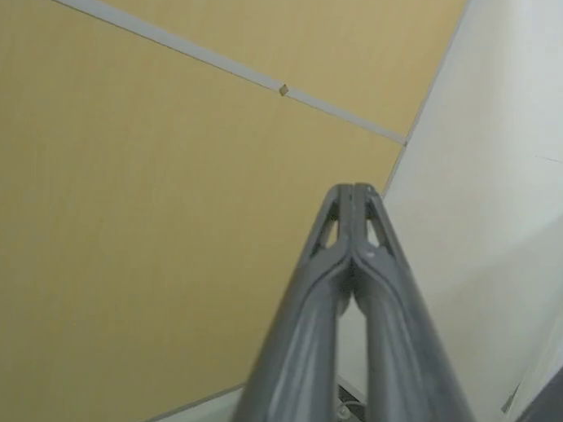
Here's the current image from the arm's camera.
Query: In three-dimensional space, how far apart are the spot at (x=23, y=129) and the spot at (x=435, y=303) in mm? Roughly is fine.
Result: roughly 904 mm
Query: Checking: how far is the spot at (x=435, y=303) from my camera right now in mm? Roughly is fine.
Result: roughly 993 mm
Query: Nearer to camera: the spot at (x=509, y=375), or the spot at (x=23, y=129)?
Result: the spot at (x=23, y=129)
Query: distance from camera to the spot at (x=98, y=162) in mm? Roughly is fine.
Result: roughly 568 mm
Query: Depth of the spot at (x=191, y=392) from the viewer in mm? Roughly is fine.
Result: roughly 938 mm
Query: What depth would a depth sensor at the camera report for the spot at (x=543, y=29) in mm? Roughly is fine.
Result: roughly 790 mm
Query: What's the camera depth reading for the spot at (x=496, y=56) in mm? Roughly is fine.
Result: roughly 867 mm
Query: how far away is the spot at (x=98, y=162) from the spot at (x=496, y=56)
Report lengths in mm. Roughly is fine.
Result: roughly 868 mm
